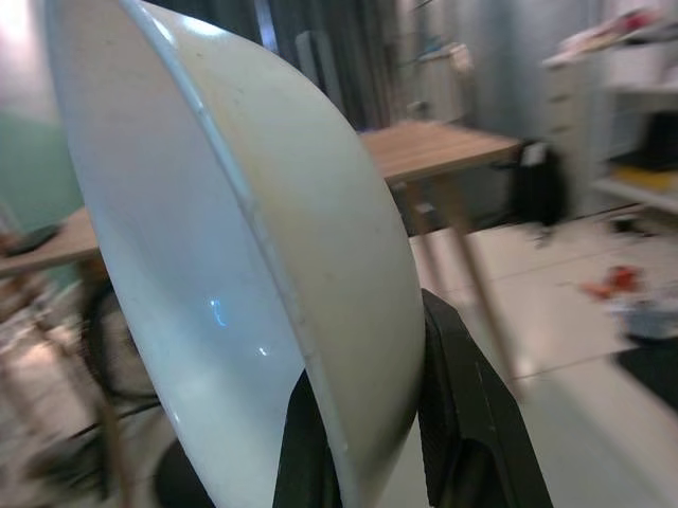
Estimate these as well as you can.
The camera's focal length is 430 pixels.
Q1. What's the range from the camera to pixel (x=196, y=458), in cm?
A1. Its depth is about 17.2 cm.

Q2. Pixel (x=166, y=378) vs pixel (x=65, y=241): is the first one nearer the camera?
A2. Yes.

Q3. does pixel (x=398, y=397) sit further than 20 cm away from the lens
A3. No.

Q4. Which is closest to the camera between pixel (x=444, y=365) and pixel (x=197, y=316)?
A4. Going with pixel (x=444, y=365).

